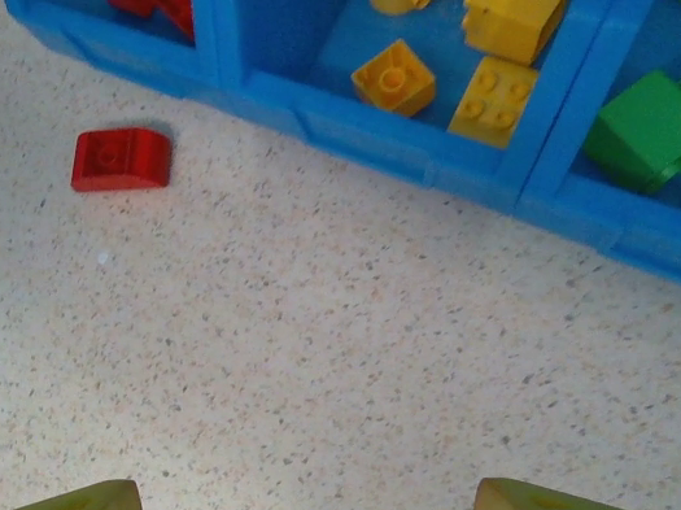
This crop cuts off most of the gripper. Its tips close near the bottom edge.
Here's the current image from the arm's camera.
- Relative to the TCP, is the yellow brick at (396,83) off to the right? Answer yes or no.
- yes
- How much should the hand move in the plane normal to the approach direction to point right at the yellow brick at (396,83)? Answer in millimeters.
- right: 49 millimeters, then up: 64 millimeters
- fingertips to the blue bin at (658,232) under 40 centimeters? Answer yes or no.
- yes
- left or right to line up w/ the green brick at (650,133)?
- right
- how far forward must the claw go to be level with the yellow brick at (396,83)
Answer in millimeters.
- 228 millimeters
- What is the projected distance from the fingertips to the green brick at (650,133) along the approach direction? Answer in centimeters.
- 16.5 centimeters
